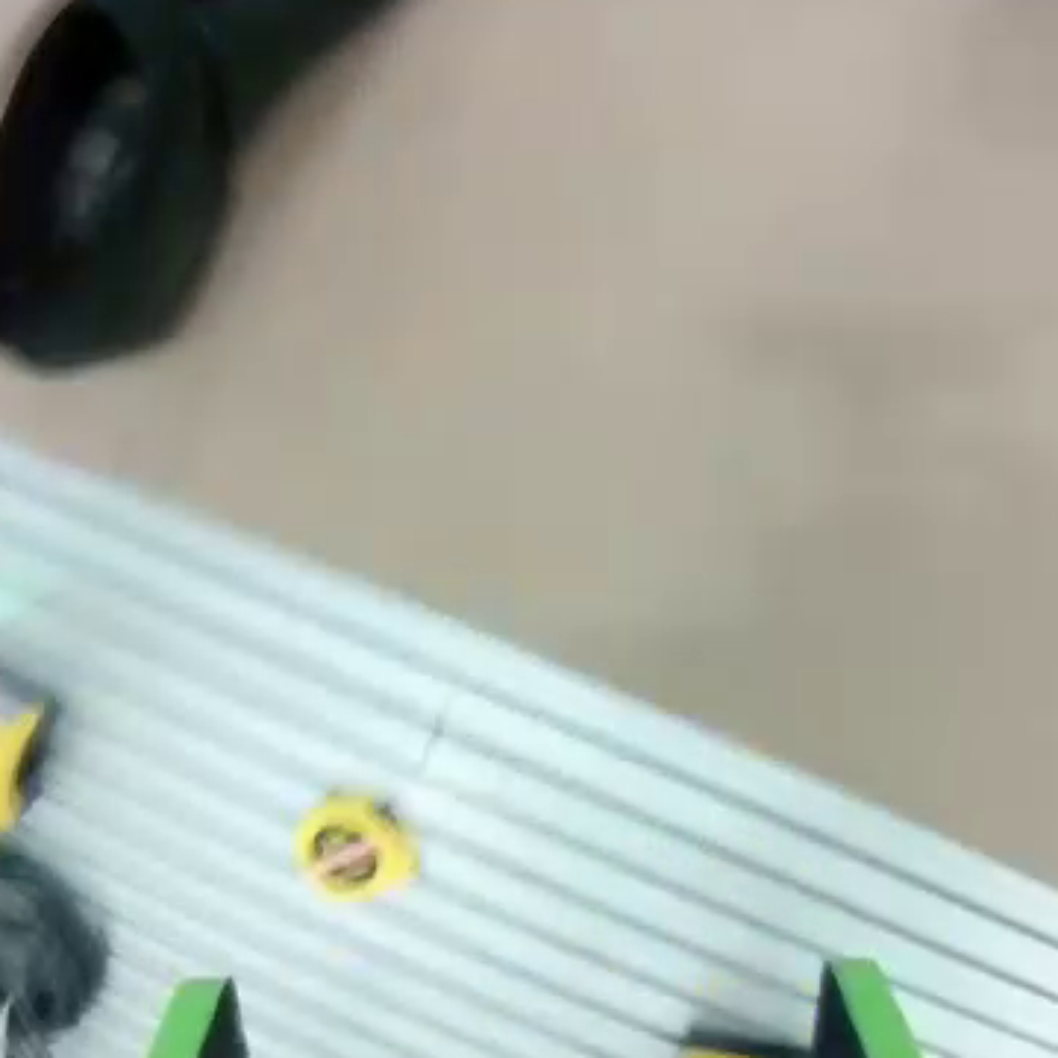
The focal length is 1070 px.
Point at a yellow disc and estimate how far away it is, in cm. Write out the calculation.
Position in the image: (351, 844)
Endpoints: (313, 808), (394, 889)
Size in the image = √((394 - 313)² + (889 - 808)²) = 115 px
Physical size ≈ 6.1 cm
Distance from the camera = focal length · physical size / size in the image = 1070 · 6.1 / 115 = 56.8 cm
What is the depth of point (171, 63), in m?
0.244
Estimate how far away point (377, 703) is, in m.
0.554
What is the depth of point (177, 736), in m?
0.585
